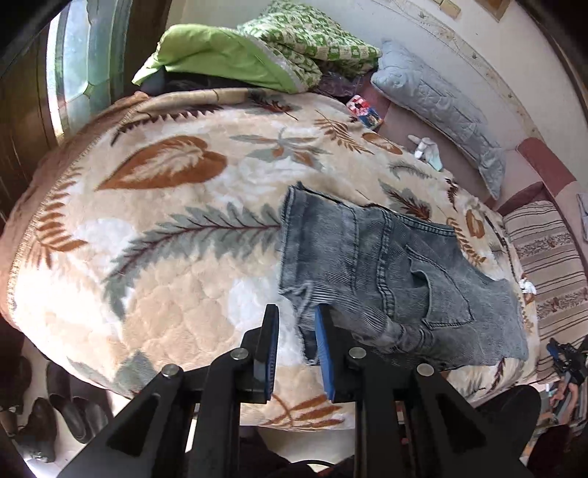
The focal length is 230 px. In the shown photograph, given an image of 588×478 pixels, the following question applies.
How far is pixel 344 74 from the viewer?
57.2 cm

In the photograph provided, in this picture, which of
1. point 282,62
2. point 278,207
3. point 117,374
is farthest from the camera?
point 282,62

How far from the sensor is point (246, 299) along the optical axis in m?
0.184

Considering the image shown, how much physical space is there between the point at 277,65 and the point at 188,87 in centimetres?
21.4

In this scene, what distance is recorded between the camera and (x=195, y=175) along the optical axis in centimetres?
23.6

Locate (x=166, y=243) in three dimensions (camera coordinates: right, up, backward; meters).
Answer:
(-0.116, 0.009, -0.183)

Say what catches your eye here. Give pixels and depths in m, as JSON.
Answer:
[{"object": "leaf-print blanket", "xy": [165, 235], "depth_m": 0.186}]

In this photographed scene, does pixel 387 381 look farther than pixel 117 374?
No

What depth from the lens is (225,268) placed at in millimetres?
192

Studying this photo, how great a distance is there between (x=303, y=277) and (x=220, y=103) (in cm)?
39.3

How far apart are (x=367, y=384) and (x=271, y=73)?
0.572 meters

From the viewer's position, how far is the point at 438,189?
0.516 meters

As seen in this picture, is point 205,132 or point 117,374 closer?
point 117,374

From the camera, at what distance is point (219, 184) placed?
0.244 meters

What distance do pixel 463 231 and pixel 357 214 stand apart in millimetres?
439

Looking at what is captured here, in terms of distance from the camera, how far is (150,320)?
14.8 cm

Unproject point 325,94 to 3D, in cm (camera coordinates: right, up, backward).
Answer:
(9.4, 46.5, -54.0)

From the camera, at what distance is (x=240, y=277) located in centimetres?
19.3
